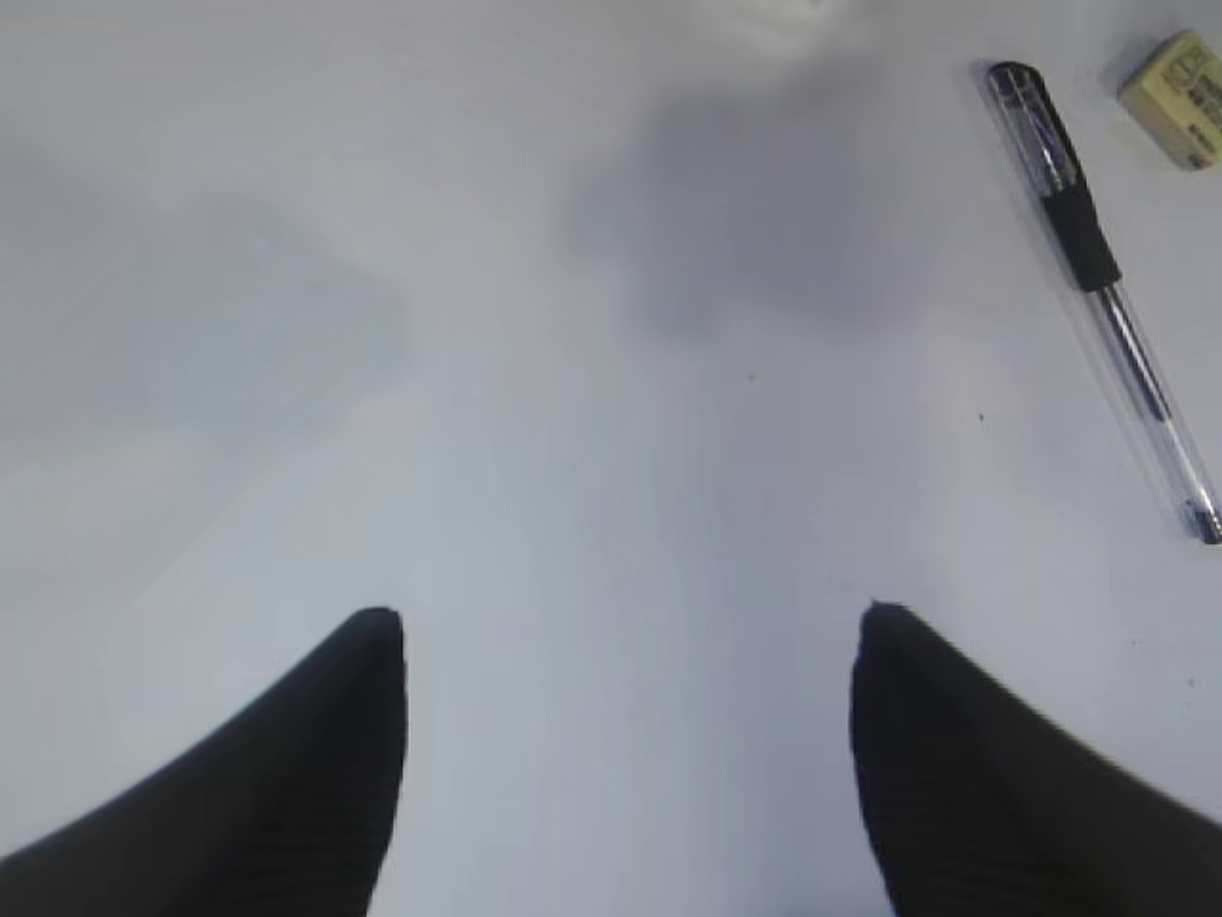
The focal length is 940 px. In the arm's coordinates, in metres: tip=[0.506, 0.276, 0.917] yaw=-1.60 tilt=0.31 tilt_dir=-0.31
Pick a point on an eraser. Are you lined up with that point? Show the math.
Eraser: pixel (1173, 94)
Where the gripper would land: (577, 503)
Gap right in the picture ≈ 0.162 m
Gap up in the picture ≈ 0.114 m
Picture right, in the arm's axes = (cos(yaw), sin(yaw)) = (cos(-1.60), sin(-1.60)) = (-0.029, -1.000)
Picture up, in the arm's axes = (-sin(yaw), cos(yaw)) = (1.000, -0.029)
Move = gap right × picture right + gap up × picture up = 0.162 × (-0.029, -1.000) + 0.114 × (1.000, -0.029) = (0.109, -0.165) m
Target = tip + move = (0.506, 0.276) + (0.109, -0.165) = (0.615, 0.111) m
Length of the move = √(0.109² + (-0.165)²) = 0.198 m
Lined up (within 0.02 m)? 0.198 ≥ 0.02, so no
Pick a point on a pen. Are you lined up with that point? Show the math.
Pen: pixel (1016, 85)
Where the gripper would land: (577, 503)
Gap right in the picture ≈ 0.119 m
Gap up in the picture ≈ 0.116 m
Picture right, in the arm's axes = (cos(yaw), sin(yaw)) = (cos(-1.60), sin(-1.60)) = (-0.029, -1.000)
Picture up, in the arm's axes = (-sin(yaw), cos(yaw)) = (1.000, -0.029)
Move = gap right × picture right + gap up × picture up = 0.119 × (-0.029, -1.000) + 0.116 × (1.000, -0.029) = (0.113, -0.122) m
Target = tip + move = (0.506, 0.276) + (0.113, -0.122) = (0.619, 0.154) m
Length of the move = √(0.113² + (-0.122)²) = 0.166 m
Lined up (within 0.02 m)? 0.166 ≥ 0.02, so no
